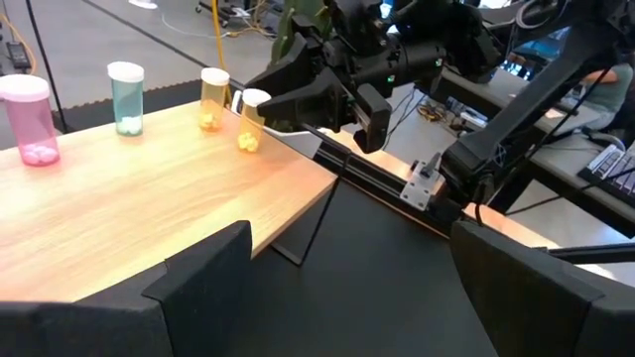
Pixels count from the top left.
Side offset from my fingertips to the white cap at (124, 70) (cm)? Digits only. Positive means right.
-18
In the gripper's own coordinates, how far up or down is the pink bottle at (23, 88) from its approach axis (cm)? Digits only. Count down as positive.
-4
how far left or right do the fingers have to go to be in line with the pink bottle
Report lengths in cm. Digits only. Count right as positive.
-21
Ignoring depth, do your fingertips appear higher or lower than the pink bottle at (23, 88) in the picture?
lower
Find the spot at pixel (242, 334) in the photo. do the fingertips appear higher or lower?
higher
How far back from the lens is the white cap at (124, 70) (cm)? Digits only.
27
